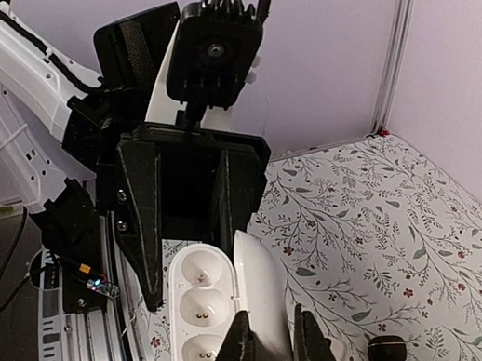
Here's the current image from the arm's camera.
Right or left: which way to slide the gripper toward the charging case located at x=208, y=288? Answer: In this image, the charging case located at x=208, y=288 sits on the gripper's left.
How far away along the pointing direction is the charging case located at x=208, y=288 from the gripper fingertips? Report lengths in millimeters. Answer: Along the tool axis, the charging case located at x=208, y=288 sits beyond the tool tip by 8 millimeters.
